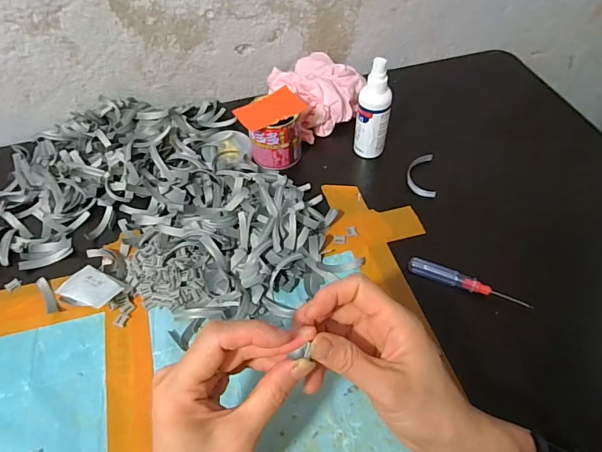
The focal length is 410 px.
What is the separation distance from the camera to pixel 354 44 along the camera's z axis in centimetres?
62.7

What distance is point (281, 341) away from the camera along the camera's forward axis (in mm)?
244

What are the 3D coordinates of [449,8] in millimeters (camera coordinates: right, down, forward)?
(225, -331, 627)

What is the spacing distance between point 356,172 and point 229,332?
387 mm

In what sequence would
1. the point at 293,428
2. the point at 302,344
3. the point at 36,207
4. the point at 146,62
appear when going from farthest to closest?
the point at 146,62, the point at 36,207, the point at 293,428, the point at 302,344

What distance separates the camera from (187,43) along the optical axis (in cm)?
55.1

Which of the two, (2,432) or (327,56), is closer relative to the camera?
(2,432)

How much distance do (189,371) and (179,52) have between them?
1.534 feet

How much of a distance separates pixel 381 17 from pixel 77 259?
52.4cm

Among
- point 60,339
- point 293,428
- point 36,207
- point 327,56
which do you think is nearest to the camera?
point 293,428

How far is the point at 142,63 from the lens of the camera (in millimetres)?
553

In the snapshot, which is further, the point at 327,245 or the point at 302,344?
the point at 327,245

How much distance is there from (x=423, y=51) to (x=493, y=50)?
0.138 meters

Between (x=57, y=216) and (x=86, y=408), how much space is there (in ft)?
0.780

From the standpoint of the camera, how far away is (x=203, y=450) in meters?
0.230

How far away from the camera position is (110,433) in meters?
0.345

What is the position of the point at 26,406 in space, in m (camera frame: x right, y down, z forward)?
(-0.242, 0.159, 0.362)

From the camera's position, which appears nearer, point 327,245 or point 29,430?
point 29,430

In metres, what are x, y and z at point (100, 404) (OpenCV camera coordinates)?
(-0.176, 0.156, 0.361)

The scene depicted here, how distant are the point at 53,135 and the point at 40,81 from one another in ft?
0.233

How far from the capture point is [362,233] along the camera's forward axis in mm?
472

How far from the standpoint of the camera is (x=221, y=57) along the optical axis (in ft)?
1.902

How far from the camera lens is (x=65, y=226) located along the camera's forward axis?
0.487 meters
